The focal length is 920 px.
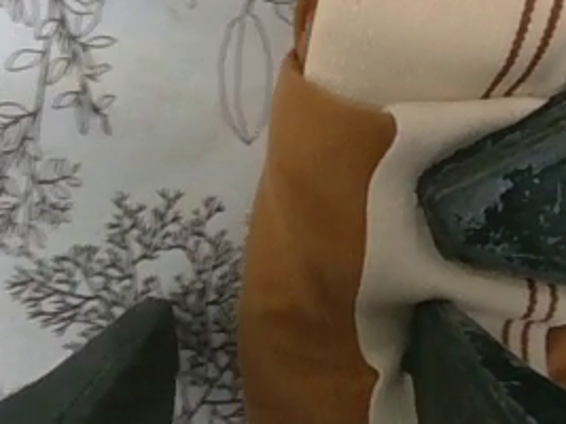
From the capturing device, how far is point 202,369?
0.157 m

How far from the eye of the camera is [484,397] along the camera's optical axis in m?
0.099

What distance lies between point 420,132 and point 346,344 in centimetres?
3.5

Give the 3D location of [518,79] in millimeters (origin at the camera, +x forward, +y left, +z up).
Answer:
(130, -34, 19)

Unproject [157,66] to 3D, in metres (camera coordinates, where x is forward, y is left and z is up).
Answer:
(0.142, 0.019, 0.022)

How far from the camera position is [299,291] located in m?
0.139

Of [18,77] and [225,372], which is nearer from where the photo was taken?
[18,77]

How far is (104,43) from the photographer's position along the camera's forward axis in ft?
0.455

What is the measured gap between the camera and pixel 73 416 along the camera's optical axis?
0.094 m

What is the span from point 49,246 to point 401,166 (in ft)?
0.184

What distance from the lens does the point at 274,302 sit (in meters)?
0.141

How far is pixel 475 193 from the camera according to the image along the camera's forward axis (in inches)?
5.10

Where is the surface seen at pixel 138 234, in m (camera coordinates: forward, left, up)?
(0.148, 0.023, -0.004)

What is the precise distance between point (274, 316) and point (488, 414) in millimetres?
52

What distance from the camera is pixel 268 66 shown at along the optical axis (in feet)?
0.484

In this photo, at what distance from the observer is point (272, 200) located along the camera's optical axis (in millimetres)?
139

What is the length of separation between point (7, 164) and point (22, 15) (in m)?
0.022

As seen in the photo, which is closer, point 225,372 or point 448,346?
point 448,346

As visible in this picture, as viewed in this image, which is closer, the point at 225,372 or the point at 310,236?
the point at 310,236

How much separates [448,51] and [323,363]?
5.1 cm
